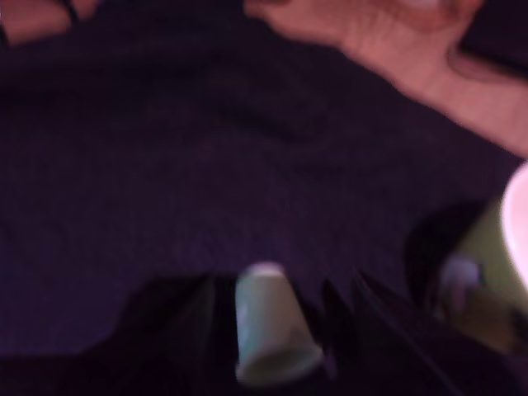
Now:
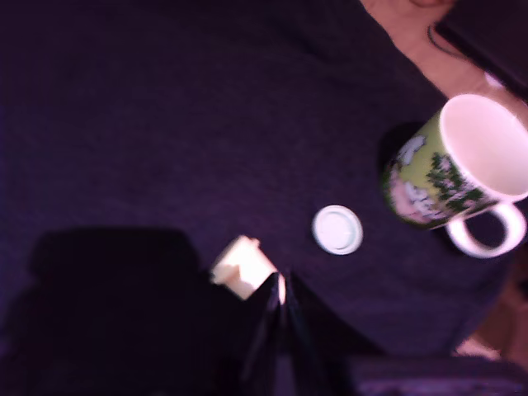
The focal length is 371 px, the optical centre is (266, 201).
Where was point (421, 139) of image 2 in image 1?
[473, 266]
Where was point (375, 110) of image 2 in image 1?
[386, 198]
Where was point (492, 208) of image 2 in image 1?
out of view
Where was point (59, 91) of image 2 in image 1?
out of view
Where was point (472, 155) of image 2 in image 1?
out of view
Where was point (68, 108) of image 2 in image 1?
out of view
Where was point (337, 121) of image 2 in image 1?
[323, 232]
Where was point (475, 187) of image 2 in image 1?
out of view
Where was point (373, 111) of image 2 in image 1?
[382, 200]
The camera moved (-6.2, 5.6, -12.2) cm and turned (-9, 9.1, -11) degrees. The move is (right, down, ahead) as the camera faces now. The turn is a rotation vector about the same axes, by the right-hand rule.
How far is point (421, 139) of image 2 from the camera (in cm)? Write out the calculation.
Same point in image 1: (473, 266)
Lens distortion: small
With the camera's turn undone = (473, 266) rotated by (9, -9.1, 11) degrees = (389, 234)
Parallax in y = 234 − 139 = 95 px
Pixels from centre = 234 − 201 = 33 px
Depth = (focal length × move down − pixels from centre × move ahead) ÷ parallax = (371 × 5.6 − 33 × (-12.2)) ÷ 95 = (2077.6 − (-402.6)) ÷ 95 = 2480.2 ÷ 95 = 26.1 cm
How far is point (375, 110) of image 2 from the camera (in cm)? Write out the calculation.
Same point in image 1: (386, 198)
Lens distortion: small
With the camera's turn undone = (386, 198) rotated by (9, -9.1, 11) degrees = (329, 158)
Parallax in y = 158 − 110 = 48 px
Pixels from centre = 158 − 201 = -43 px
Depth = (focal length × move down − pixels from centre × move ahead) ÷ parallax = (371 × 5.6 − (-43) × (-12.2)) ÷ 48 = (2077.6 − 524.6) ÷ 48 = 1553 ÷ 48 = 32.4 cm
